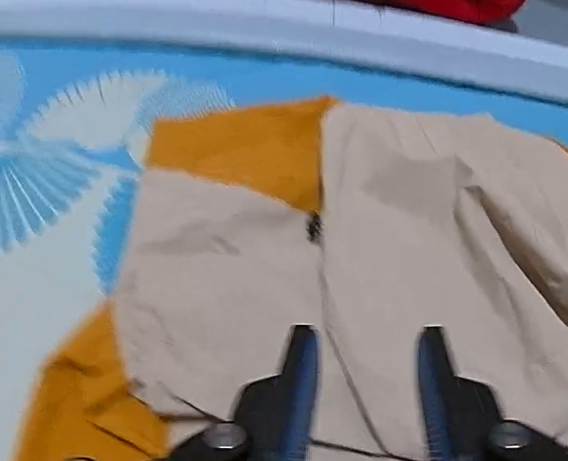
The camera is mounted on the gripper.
point [112, 11] vs point [50, 327] nearer:
point [50, 327]
point [432, 222] camera range:
41 cm
point [543, 10] rearward offset from point [509, 145]:
35 cm
measured depth of point [297, 191]:
41 cm
